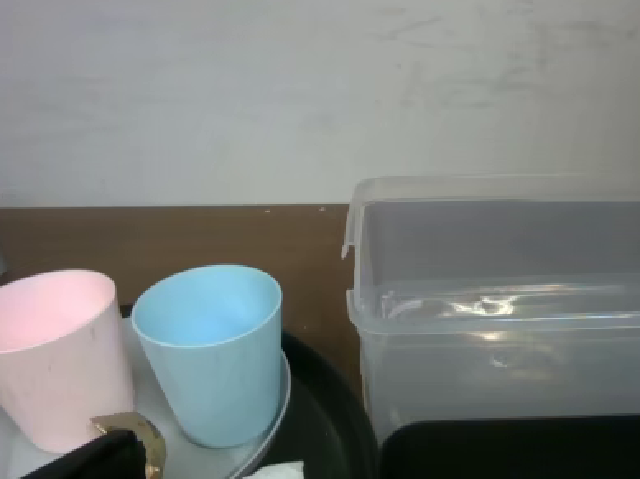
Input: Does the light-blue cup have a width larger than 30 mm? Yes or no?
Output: yes
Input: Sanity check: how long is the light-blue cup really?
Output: It measures roughly 102 mm.
